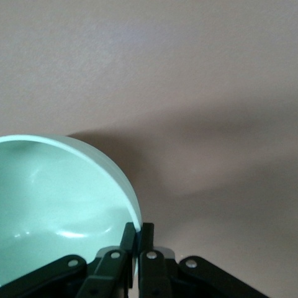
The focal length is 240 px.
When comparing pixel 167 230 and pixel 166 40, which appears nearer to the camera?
pixel 166 40

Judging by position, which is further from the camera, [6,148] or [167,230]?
[167,230]

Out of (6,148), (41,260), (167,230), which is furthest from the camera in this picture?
(167,230)

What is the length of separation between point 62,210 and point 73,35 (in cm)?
13.9

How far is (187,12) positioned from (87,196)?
0.161 meters

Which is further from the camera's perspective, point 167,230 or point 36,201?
point 167,230

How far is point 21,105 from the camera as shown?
0.658 ft

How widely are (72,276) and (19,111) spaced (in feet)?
0.493

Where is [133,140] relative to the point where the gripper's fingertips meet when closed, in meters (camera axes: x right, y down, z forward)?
(-0.007, -0.067, 0.038)

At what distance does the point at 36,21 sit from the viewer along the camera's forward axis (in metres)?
0.184

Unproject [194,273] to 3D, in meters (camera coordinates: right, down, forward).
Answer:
(0.019, 0.053, 0.102)

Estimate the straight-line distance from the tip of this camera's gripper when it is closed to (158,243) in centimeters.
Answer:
6.8

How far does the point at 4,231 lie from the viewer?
18.3 cm

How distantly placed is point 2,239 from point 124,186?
109 mm

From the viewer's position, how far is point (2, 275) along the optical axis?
6.73 inches

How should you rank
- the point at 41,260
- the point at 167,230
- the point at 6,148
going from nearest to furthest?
the point at 6,148
the point at 41,260
the point at 167,230

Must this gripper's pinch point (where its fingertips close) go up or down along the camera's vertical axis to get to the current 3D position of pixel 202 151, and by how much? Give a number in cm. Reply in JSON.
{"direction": "up", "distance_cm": 5.8}

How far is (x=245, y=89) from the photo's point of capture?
0.186m

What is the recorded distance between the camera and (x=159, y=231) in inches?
8.68

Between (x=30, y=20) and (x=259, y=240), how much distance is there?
26.6 centimetres

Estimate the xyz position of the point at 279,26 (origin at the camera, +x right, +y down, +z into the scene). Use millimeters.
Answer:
(97, -91, 174)

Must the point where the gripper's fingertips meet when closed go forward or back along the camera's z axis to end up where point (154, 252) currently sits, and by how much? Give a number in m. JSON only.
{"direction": "back", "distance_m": 0.046}

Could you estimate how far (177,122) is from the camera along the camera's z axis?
0.642ft

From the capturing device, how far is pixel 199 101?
19.1 cm

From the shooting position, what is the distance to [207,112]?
192 millimetres

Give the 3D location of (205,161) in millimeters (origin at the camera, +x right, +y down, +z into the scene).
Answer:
(48, 10, 202)

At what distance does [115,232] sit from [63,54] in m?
0.148
